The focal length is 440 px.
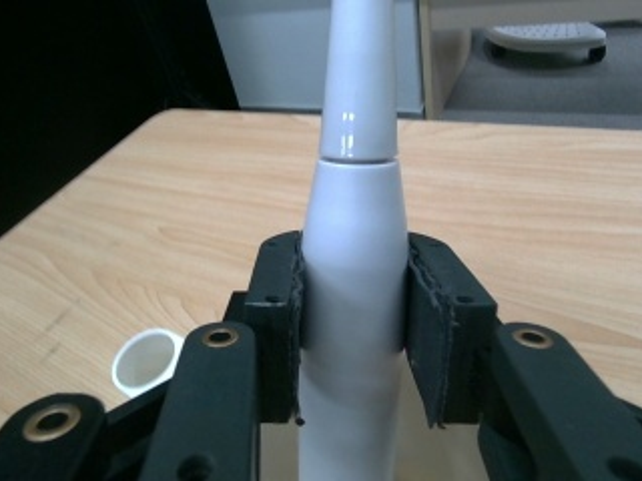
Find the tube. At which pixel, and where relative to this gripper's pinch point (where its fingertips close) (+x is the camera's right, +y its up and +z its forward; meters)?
(145, 361), offset (-0.112, -0.066, 0.145)

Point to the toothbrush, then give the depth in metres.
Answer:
[356, 249], 0.087 metres

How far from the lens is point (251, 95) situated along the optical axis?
1655 millimetres

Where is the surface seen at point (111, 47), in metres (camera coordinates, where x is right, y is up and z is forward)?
(-0.631, 0.582, 1.293)

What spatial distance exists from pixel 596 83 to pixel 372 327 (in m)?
1.715

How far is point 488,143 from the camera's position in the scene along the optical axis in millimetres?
343

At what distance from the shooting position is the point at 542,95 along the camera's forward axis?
1461 mm

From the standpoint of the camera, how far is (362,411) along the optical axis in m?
0.094

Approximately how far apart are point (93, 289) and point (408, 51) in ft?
4.126

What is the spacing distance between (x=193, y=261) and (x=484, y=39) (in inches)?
75.60

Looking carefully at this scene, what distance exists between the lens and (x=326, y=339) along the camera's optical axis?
9.1cm

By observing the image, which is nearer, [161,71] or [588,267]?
[588,267]

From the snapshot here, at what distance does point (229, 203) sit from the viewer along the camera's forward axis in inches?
14.02

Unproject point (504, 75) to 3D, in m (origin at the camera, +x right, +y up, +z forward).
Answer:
(0.675, 0.609, 1.607)

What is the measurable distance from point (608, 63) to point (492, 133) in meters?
1.552

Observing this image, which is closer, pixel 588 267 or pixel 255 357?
pixel 255 357

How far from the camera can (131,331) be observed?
278mm

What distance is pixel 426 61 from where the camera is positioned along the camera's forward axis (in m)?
1.325

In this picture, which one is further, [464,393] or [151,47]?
[151,47]
